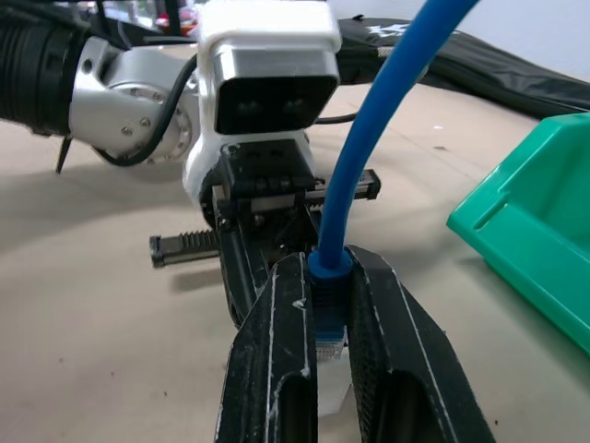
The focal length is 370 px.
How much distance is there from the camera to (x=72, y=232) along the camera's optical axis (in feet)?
0.616

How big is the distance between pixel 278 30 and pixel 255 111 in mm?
28

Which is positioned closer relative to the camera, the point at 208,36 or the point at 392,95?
the point at 392,95

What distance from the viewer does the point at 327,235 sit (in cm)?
7.8

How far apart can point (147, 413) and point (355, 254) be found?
0.086 metres

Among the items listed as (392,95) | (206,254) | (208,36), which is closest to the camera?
(392,95)

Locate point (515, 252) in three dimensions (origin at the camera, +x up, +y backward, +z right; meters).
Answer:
(-0.012, -0.143, 0.089)

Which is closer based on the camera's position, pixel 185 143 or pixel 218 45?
pixel 218 45

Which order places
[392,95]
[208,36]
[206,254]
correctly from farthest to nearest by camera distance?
[206,254], [208,36], [392,95]

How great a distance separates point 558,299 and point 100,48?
0.751 feet

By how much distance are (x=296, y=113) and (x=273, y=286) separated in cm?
8.1

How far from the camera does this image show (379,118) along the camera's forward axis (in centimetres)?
6.3

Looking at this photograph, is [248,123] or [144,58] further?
[144,58]

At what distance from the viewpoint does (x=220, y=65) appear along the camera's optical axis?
112 millimetres

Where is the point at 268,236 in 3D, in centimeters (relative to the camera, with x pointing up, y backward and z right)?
(-0.6, -14.4, -0.8)

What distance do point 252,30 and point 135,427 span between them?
127 millimetres

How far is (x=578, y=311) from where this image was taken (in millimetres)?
124

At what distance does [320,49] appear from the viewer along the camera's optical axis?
0.119 meters

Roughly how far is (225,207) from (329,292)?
2.75 inches

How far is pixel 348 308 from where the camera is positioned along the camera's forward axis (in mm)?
85

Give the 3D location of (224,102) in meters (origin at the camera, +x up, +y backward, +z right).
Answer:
(0.040, -0.121, -0.022)

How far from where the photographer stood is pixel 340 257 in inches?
3.18

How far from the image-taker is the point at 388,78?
0.199ft
